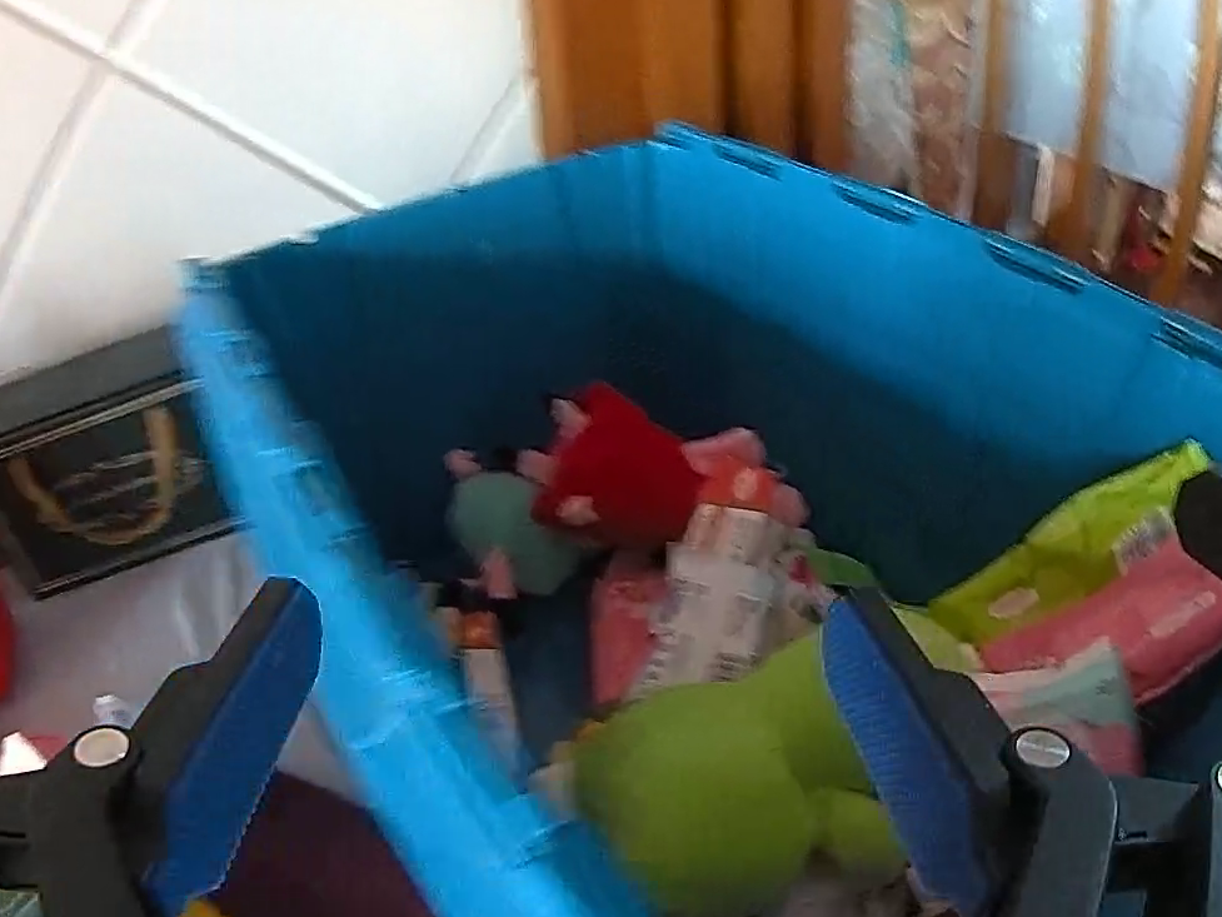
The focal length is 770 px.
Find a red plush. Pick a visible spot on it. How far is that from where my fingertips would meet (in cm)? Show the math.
Where the fingertips would meet: at (562, 584), depth ~ 13.1 cm
Red plush: at (619, 479), depth ~ 49.3 cm
Forward = object depth - fingertip depth = 49.3 - 13.1 = 36.2 cm
Right of the fingertips ~ 3.6 cm
Down from the fingertips ~ 2.6 cm
Total distance = sqrt(forward**2 + right**2 + down**2) = sqrt(36.2**2 + 3.6**2 + 2.6**2) = 36.5 cm
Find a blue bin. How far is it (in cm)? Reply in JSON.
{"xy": [932, 378], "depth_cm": 44.0}
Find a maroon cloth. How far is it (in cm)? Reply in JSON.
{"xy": [320, 892], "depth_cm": 34.7}
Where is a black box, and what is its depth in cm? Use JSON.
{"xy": [84, 457], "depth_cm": 55.3}
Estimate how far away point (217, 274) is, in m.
0.445
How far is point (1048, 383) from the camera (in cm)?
37.0
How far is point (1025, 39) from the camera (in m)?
1.120
